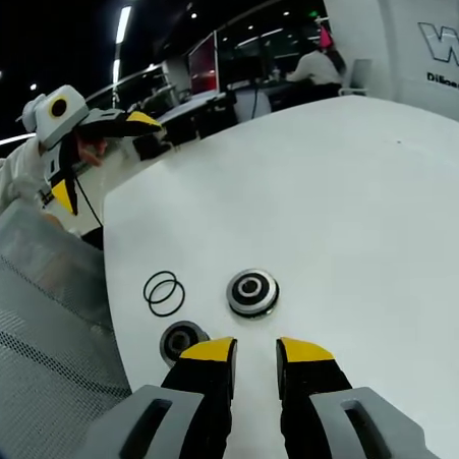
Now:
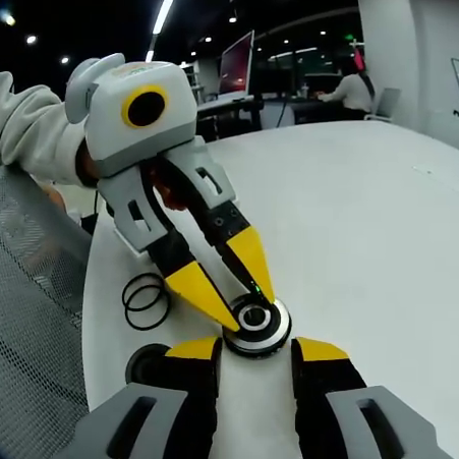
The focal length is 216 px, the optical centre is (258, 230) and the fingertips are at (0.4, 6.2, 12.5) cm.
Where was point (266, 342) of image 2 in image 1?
[260, 304]
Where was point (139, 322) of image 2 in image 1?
[161, 310]
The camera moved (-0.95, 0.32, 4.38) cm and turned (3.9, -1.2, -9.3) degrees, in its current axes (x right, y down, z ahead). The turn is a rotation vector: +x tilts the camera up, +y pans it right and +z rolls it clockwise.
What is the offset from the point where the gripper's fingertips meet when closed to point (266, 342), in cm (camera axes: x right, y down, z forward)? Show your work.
In image 1: (260, 304)
Lens distortion: too large to triangulate
Estimated depth: about 11.0 cm
Right of the camera: about 0.5 cm
Down from the camera: about 6.4 cm
From the fingertips = (right, down, depth) - fingertips = (0.5, 6.4, 11.0) - (0.4, 6.2, 12.5) = (0.1, 0.2, -1.5) cm
Between the fingers? yes
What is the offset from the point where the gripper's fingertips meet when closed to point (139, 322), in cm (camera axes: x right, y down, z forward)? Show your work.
In image 1: (161, 310)
Lens distortion: too large to triangulate
Estimated depth: about 14.2 cm
Right of the camera: about -9.4 cm
Down from the camera: about 7.3 cm
From the fingertips = (right, down, depth) - fingertips = (-9.4, 7.3, 14.2) - (0.4, 6.2, 12.5) = (-9.8, 1.1, 1.7) cm
Between the fingers? no
